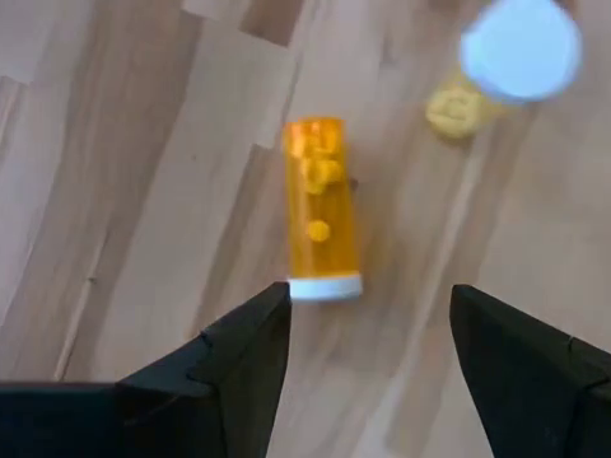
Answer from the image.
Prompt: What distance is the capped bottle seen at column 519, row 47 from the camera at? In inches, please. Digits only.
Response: 4

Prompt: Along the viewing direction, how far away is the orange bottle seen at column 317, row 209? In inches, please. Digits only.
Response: 6

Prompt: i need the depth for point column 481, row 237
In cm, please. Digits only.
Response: 15

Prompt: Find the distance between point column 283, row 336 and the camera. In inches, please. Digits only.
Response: 4

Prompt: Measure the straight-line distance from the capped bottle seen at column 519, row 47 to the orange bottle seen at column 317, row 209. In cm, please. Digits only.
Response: 8

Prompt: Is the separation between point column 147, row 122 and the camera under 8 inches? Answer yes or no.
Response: Yes

